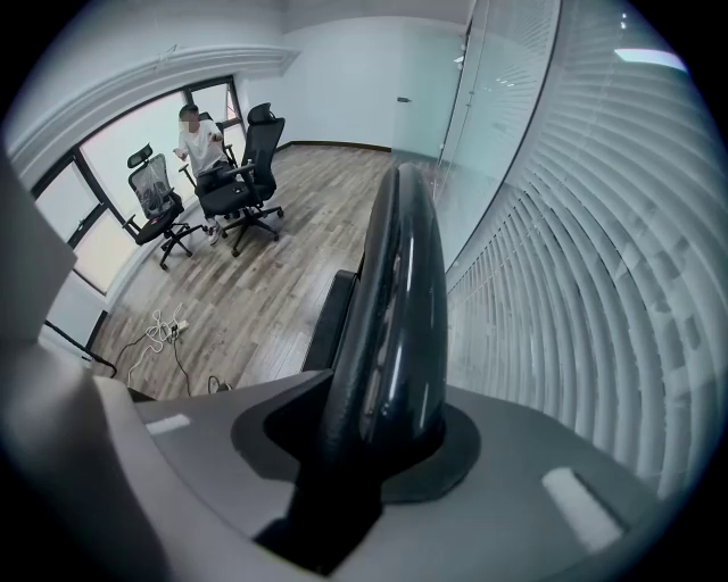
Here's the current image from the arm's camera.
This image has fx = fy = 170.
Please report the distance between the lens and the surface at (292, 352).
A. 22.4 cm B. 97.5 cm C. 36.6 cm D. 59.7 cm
B
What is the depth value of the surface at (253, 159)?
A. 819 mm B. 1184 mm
B
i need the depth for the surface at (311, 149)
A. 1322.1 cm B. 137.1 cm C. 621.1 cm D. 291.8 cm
D
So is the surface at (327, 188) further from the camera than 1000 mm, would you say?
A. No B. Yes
B
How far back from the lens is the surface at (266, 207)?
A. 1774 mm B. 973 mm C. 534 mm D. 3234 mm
A
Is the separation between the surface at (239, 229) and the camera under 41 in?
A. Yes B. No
B
